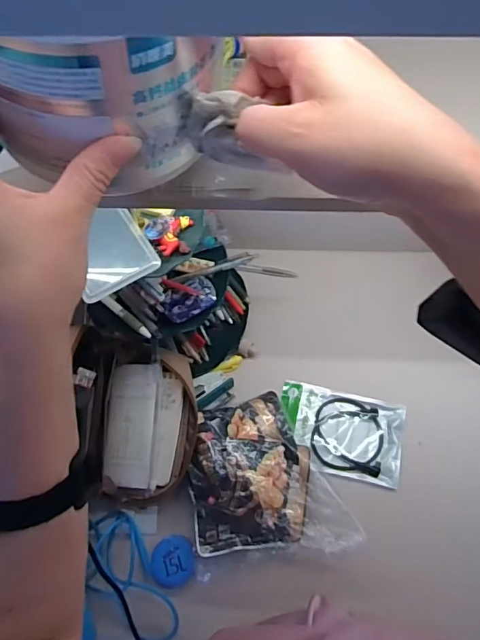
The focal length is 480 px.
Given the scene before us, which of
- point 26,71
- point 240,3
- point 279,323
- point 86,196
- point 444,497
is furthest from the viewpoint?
point 279,323

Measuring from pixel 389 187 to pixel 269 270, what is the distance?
1.770 ft

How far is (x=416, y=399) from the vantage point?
686mm

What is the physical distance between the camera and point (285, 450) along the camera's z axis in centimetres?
61.9

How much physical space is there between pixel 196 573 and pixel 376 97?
55.5 centimetres

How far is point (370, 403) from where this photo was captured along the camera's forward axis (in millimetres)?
679

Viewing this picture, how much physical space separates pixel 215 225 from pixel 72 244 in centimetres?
42.4

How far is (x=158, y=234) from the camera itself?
51.8 centimetres

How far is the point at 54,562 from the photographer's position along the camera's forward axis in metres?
0.289

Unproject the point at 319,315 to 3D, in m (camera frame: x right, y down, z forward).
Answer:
(0.126, -0.007, 0.753)

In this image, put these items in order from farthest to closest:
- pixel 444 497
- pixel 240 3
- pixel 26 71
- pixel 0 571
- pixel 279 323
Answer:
1. pixel 279 323
2. pixel 444 497
3. pixel 240 3
4. pixel 0 571
5. pixel 26 71

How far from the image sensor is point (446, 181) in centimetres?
20.2

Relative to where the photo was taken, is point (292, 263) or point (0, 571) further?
point (292, 263)

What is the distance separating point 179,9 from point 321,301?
1.422 ft

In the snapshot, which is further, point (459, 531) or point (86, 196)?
point (459, 531)

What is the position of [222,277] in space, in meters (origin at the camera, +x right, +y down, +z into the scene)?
(-0.023, -0.055, 0.624)

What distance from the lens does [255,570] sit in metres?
0.581

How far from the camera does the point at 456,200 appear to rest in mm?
203

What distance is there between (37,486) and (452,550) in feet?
1.815

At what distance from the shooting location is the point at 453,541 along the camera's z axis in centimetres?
61.1

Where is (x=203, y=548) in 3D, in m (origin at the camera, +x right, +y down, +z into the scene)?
(-0.044, 0.279, 0.582)

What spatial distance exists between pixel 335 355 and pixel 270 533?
284mm
